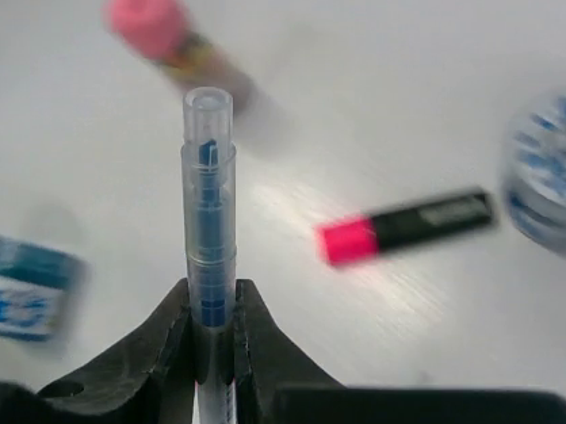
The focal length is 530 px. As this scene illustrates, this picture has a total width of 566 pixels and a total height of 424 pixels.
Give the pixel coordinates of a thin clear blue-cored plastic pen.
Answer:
[207, 194]

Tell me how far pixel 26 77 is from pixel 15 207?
13.2 centimetres

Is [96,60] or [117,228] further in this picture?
[96,60]

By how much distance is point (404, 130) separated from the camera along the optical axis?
0.364 metres

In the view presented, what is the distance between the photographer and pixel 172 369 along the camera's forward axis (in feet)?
0.288

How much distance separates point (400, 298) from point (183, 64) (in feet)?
0.663

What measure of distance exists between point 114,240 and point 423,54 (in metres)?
0.266

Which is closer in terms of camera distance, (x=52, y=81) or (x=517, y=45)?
(x=517, y=45)

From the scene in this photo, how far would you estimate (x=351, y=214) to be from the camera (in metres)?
0.359

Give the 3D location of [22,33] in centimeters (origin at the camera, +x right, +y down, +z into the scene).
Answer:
(-26.2, -18.0, 51.4)

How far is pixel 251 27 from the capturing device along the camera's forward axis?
1.395 feet

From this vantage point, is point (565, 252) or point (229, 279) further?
point (565, 252)

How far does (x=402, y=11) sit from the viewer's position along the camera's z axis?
38.8 cm

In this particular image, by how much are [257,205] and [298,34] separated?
136 mm

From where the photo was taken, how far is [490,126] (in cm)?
34.7

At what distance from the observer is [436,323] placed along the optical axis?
32.5cm

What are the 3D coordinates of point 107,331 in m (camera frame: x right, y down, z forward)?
(-0.134, 0.091, 0.394)

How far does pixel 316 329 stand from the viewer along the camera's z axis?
1.135 feet
